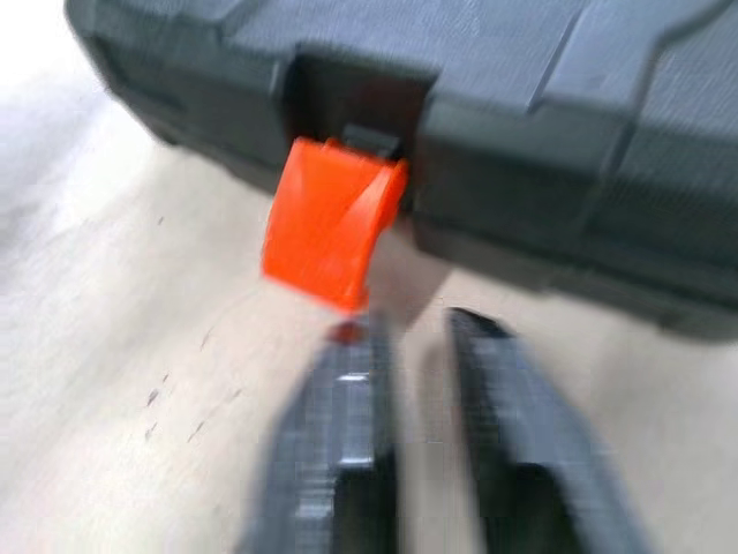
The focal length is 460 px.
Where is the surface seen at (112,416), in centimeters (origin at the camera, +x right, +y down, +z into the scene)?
(-7.2, 4.0, 13.1)

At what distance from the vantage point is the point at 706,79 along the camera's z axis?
0.08 metres

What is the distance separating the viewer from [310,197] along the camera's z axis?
0.10 metres

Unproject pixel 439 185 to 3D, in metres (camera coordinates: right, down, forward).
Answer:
(0.017, -0.020, 0.100)

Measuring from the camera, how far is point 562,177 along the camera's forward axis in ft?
0.27

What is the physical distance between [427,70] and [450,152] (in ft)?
0.06

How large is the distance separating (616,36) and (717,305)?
5.6cm

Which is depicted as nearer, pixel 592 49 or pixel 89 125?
pixel 592 49

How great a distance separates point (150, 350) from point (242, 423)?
40 millimetres

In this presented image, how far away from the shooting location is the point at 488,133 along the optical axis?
85 millimetres

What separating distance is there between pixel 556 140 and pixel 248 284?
96 mm

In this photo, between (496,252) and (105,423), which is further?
(105,423)

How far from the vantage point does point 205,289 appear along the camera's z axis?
144mm

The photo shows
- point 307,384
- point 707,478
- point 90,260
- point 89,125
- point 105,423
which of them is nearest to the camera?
point 307,384

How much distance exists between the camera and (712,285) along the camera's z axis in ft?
0.28

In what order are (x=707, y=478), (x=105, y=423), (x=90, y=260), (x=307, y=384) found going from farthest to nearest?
1. (x=90, y=260)
2. (x=105, y=423)
3. (x=707, y=478)
4. (x=307, y=384)

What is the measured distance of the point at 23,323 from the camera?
5.95 inches

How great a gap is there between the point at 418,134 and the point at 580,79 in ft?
0.10

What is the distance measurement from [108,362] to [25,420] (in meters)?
0.03

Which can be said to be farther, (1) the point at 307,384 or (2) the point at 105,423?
(2) the point at 105,423

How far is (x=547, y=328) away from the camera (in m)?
0.12

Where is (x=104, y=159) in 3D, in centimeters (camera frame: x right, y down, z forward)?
(-10.4, -4.8, 18.2)

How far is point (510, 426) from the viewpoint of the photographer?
0.06m
